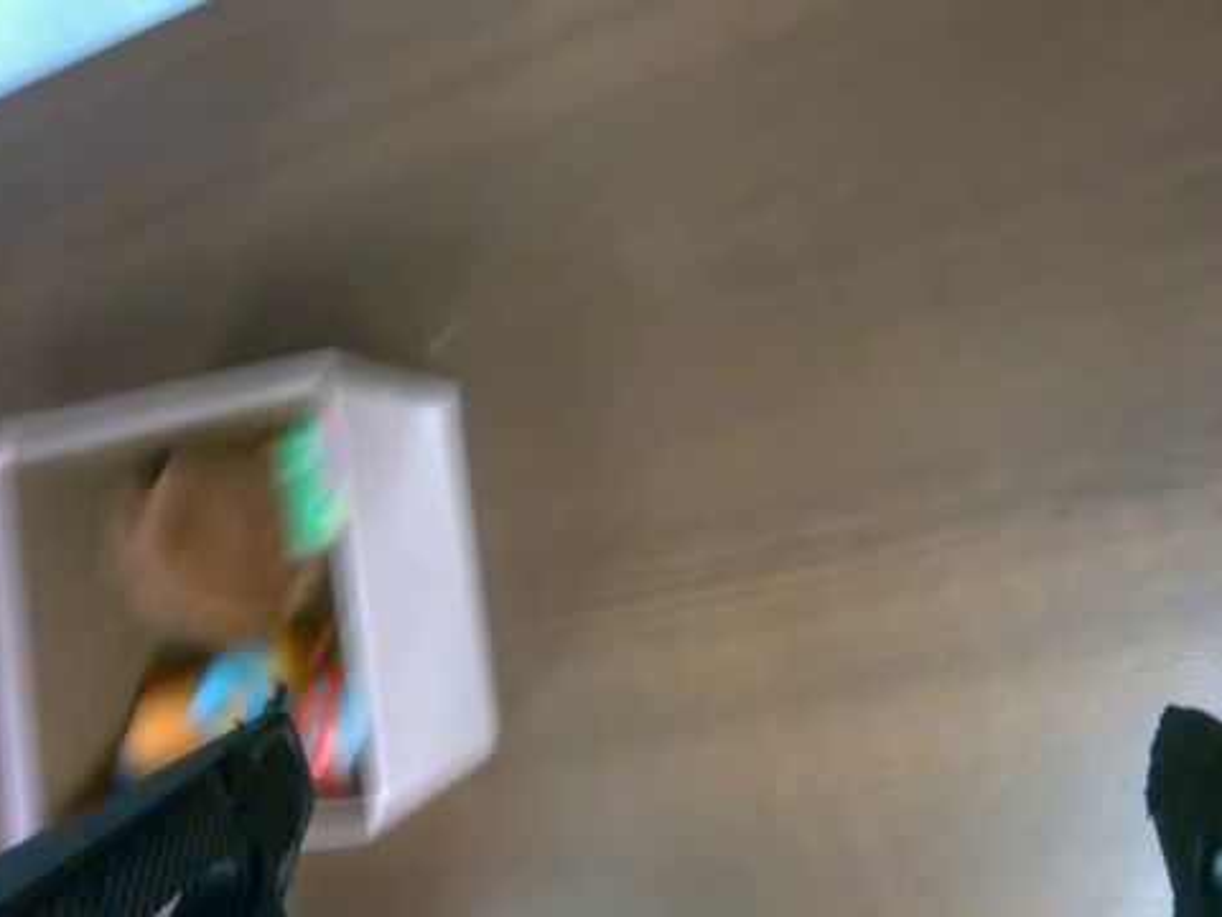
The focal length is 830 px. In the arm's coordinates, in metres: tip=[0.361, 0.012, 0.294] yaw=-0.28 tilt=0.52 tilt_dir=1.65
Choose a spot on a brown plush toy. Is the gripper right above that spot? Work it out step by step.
Brown plush toy: at (220, 587)
Going straight down, the gripper lands at: (835, 563)
Offset right in the picture ≈ -0.272 m
Offset up in the picture ≈ -0.012 m
Picture right, in the arm's axes = (cos(yaw), sin(yaw)) = (cos(-0.28), sin(-0.28)) = (0.961, -0.276)
Picture up, in the arm's axes = (-sin(yaw), cos(yaw)) = (0.276, 0.961)
Move = offset right * picture right + offset up * picture up = -0.272 * (0.961, -0.276) + (-0.012) * (0.276, 0.961) = (-0.265, 0.064) m
Goal = tip + move = (0.361, 0.012) + (-0.265, 0.064) = (0.096, 0.076) m
Distance to move = sqrt((-0.265)^2 + 0.064^2) = 0.273 m
Lined up (within 0.02 m)? 0.273 >= 0.02, so no
